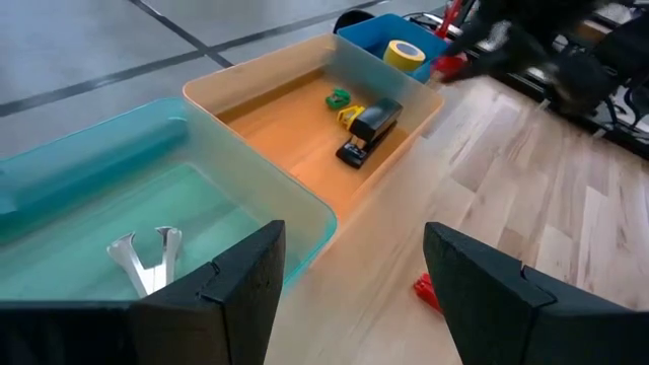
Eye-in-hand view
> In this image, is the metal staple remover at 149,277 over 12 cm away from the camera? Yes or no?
yes
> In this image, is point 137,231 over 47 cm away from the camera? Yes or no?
no
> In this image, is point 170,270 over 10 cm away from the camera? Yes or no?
yes
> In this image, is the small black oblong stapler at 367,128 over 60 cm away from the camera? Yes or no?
no
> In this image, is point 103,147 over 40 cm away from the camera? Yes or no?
no
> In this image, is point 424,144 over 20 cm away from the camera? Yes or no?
yes
